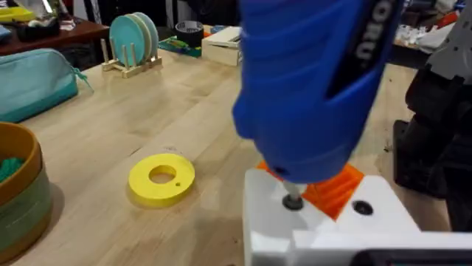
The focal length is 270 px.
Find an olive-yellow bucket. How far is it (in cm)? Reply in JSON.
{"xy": [18, 199], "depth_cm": 25.1}
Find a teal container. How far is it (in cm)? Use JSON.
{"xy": [33, 82], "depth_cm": 48.9}
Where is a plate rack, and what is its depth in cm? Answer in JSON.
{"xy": [130, 72], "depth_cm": 65.1}
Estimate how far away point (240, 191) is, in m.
0.37
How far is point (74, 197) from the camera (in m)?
0.35
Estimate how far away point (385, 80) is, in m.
0.72
